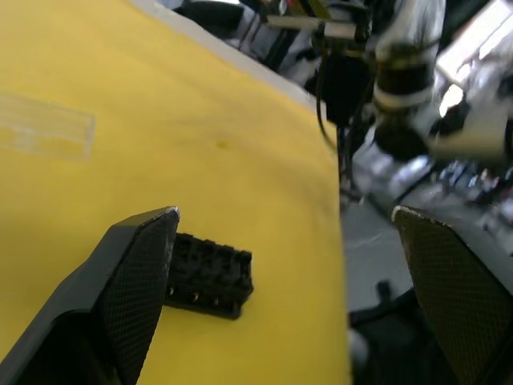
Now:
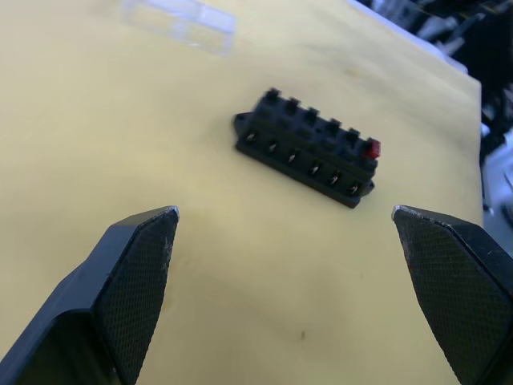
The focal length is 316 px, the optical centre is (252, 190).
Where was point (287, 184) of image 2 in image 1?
[170, 316]
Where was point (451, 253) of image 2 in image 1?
on the gripper
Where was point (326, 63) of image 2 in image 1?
[198, 140]
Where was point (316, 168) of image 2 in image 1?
[196, 297]
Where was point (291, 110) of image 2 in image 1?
hidden
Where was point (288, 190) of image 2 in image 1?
[171, 324]
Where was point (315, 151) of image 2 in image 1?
[193, 283]
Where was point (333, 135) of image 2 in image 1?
[209, 256]
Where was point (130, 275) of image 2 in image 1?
on the gripper
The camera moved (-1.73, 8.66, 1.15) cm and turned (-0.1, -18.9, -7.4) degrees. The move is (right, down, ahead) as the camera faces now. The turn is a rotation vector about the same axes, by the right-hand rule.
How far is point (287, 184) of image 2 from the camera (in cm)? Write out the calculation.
Same point in image 1: (170, 316)
Lens distortion: small
Corrected for the turn = (170, 316) rotated by (0.1, 18.9, 7.4) degrees = (261, 306)
Shift in y = 306 − 184 = 122 px
Pixels from centre = 306 − 190 = 116 px
Depth = (focal length × move down − pixels from centre × move ahead) ÷ shift = (316 × 8.66 − 116 × 1.15) ÷ 122 = (2736.56 − 133.4) ÷ 122 = 2603.16 ÷ 122 = 21.3 cm
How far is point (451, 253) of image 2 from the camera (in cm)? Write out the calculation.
Same point in image 1: it moves with the camera, so can't triangulate
Depth ≈ 7.2 cm
